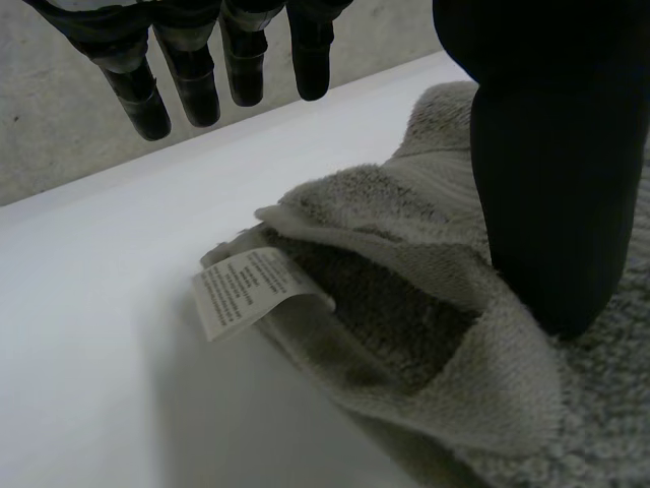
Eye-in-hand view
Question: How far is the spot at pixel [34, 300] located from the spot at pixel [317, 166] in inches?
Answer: ~13.5 inches

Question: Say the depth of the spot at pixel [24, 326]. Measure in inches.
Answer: ~14.0 inches

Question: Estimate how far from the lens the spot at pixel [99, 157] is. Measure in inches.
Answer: ~23.5 inches

